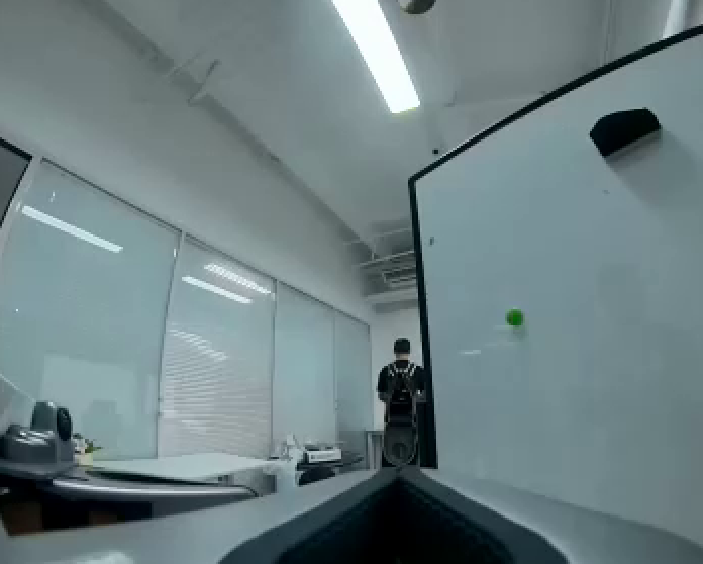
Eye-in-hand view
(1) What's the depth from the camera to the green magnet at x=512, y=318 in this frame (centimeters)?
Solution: 49.2 centimeters
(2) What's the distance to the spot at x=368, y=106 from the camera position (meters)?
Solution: 2.410 meters
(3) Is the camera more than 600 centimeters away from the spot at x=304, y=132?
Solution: no
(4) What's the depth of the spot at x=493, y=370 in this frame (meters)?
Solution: 0.498 meters
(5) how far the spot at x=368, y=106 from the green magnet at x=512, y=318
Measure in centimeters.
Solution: 246.1 centimeters
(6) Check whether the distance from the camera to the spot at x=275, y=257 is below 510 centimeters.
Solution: yes
